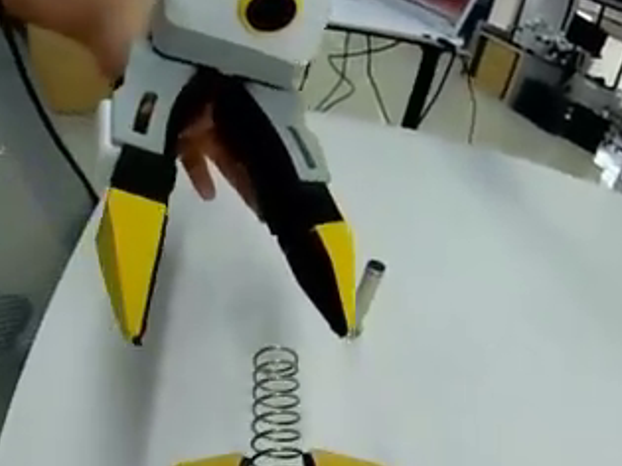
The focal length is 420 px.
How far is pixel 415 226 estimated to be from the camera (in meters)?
0.405

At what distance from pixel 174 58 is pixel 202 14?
27mm

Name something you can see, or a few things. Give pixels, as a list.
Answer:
- spring [277,388]

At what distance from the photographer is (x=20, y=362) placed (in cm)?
21.2

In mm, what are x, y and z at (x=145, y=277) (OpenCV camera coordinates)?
(-54, 14, 128)

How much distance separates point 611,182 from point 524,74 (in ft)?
5.250

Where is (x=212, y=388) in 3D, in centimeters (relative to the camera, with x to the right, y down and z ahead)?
(-5.4, 8.6, 21.7)

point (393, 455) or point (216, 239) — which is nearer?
point (393, 455)

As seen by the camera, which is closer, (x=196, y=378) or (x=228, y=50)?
(x=228, y=50)

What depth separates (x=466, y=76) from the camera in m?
4.840

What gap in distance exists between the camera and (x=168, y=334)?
0.239m

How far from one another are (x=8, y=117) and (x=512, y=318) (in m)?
0.427

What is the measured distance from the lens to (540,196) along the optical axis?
568 millimetres

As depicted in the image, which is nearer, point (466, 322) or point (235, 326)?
point (235, 326)

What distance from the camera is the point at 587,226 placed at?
1.769ft

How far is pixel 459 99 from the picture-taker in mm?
4040

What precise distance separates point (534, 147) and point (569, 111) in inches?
51.78

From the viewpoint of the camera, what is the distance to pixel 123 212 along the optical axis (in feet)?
0.435
